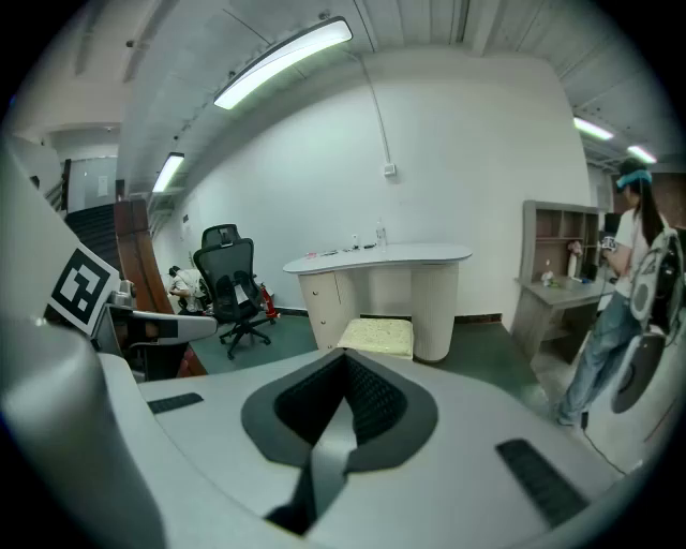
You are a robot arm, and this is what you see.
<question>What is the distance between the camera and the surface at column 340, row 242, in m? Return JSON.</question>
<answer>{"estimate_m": 1.36}</answer>
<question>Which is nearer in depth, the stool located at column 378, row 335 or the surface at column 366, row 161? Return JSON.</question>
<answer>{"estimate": "stool located at column 378, row 335"}</answer>
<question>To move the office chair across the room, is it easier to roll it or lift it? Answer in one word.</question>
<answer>Roll</answer>
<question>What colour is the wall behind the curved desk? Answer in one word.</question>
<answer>White</answer>
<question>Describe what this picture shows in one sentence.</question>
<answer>A fisheye view of a room with a curved desk against a wall, a padded stool in front of it, an office chair to the left, and a person with long hair standing near a wooden desk with shelves on the right.</answer>
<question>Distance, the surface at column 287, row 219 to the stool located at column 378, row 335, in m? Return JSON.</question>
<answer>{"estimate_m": 1.30}</answer>
